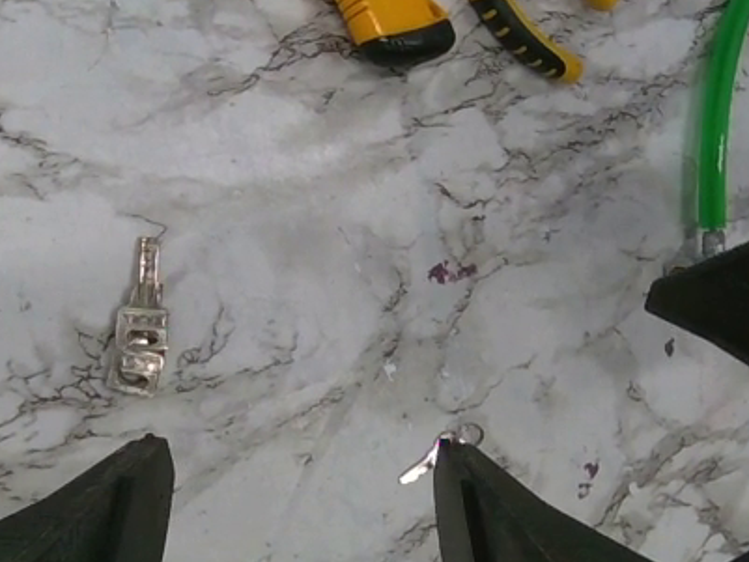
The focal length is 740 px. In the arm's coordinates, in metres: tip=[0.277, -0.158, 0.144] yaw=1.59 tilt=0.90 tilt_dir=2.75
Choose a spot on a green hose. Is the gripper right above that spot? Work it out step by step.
Green hose: at (729, 34)
Going straight down, the gripper lands at: (154, 395)
Gap right in the picture ≈ 0.287 m
Gap up in the picture ≈ 0.171 m
Picture right, in the arm's axes = (cos(yaw), sin(yaw)) = (cos(1.59), sin(1.59)) = (-0.019, 1.000)
Picture up, in the arm's axes = (-sin(yaw), cos(yaw)) = (-1.000, -0.019)
Move = gap right · picture right + gap up · picture up = 0.287 · (-0.019, 1.000) + 0.171 · (-1.000, -0.019) = (-0.176, 0.284) m
Target = tip + move = (0.277, -0.158) + (-0.176, 0.284) = (0.101, 0.126) m
Length of the move = √((-0.176)² + 0.284²) = 0.334 m
Lined up (within 0.02 m)? 0.334 ≥ 0.02, so no
